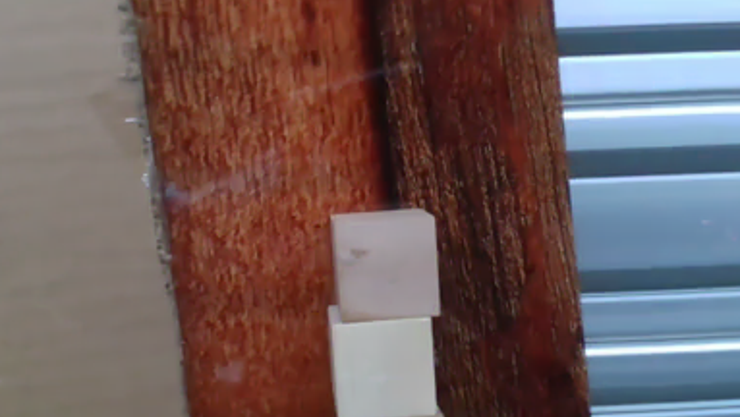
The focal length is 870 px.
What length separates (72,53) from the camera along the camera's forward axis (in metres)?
0.27

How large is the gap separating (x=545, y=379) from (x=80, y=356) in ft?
0.50

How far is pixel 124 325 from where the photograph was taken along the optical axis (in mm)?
274

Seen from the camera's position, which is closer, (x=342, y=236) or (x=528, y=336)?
(x=342, y=236)

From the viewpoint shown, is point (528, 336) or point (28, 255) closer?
point (28, 255)

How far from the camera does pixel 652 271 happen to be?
0.966 ft

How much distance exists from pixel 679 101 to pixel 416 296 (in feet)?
0.37

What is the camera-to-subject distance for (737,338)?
0.979 feet

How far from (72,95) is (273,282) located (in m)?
0.09

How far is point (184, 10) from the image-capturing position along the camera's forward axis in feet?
0.90

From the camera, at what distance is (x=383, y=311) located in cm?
25.6

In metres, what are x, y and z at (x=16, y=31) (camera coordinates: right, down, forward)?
(-0.107, -0.054, 0.263)

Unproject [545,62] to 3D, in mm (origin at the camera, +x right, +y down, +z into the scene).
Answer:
(57, -47, 285)

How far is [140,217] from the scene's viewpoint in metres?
0.27

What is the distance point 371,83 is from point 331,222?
4.7 centimetres

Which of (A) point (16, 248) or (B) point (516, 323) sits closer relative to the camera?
(A) point (16, 248)

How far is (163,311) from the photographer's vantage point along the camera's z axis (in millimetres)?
275

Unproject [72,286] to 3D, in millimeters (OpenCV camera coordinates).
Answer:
(-93, 24, 271)

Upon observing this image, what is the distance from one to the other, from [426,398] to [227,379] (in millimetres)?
68

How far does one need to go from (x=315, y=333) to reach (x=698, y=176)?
137mm

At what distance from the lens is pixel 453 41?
0.28m
